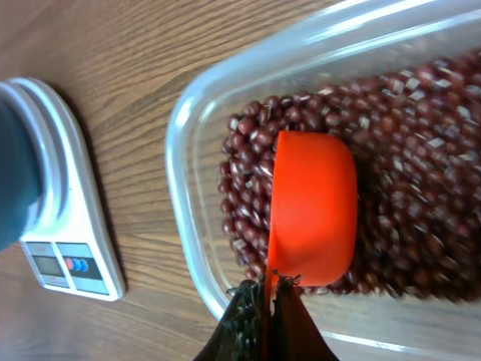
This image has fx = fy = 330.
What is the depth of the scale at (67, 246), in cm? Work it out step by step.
Physical span ≈ 21.7 cm
Edge pixels: (20, 78), (81, 295)
Apparent span = sqrt((81 - 20)^2 + (295 - 78)^2) = 225 px
Distance from the camera = focal length * physical span / apparent span = 330 * 21.7 / 225 = 31.8 cm
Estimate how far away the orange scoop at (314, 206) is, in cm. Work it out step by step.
Physical span ≈ 5.6 cm
Edge pixels: (309, 285), (319, 133)
Apparent span = sqrt((319 - 309)^2 + (285 - 133)^2) = 152 px
Distance from the camera = focal length * physical span / apparent span = 330 * 5.6 / 152 = 12.2 cm
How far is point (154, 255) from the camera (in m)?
0.28
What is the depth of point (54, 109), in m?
0.28
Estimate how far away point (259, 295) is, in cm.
8.2
